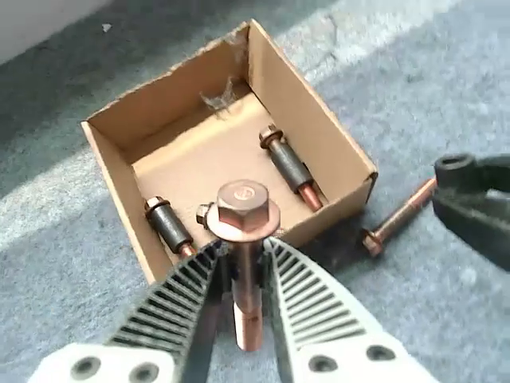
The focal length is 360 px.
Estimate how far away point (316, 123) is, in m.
0.242
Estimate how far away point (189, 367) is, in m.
0.081
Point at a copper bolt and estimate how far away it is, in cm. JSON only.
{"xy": [374, 238], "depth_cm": 23.4}
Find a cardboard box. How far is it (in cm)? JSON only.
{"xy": [178, 137], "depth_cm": 30.4}
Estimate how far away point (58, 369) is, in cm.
7.1
